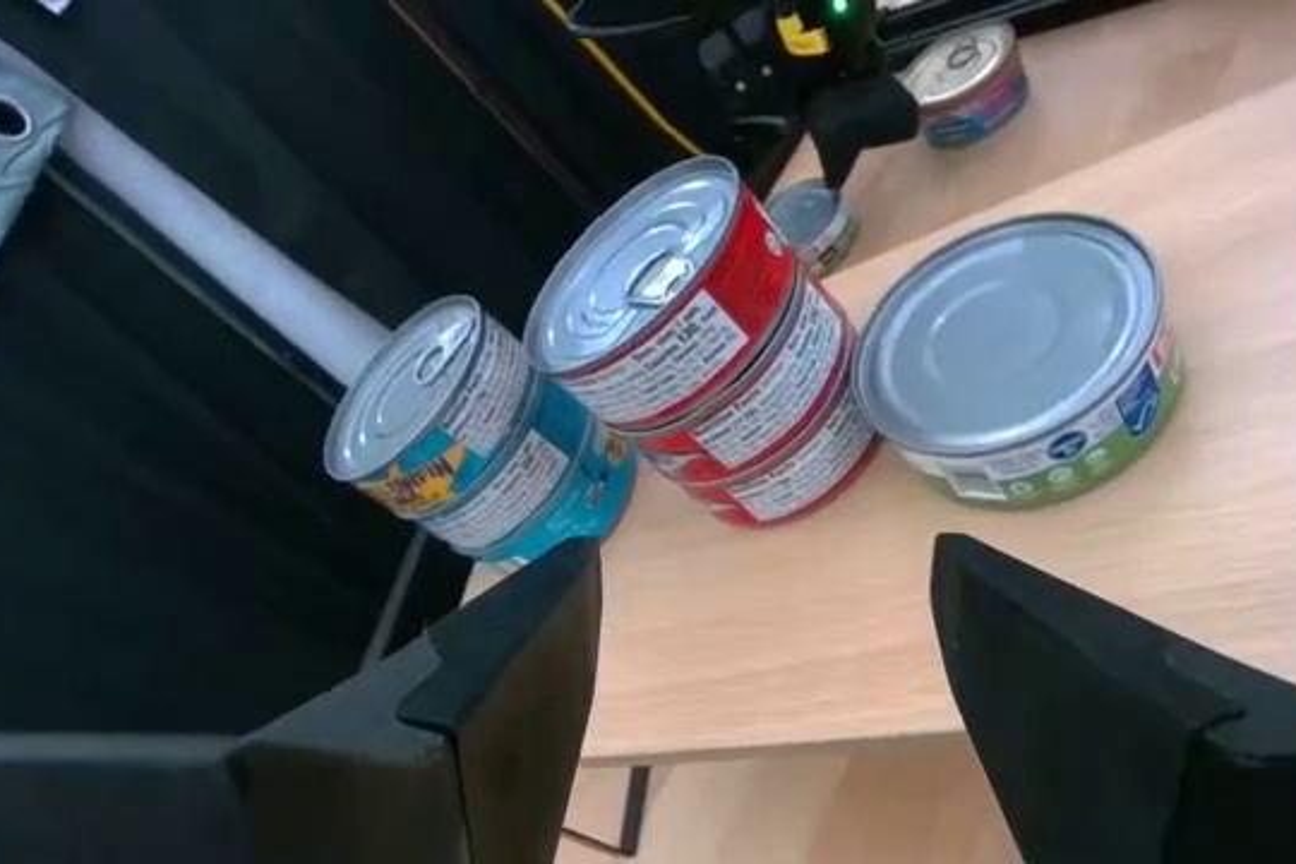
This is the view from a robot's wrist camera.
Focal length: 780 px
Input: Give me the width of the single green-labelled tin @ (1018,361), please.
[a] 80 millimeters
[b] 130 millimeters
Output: a
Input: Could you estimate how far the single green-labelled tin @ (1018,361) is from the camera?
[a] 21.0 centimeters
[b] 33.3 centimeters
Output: a
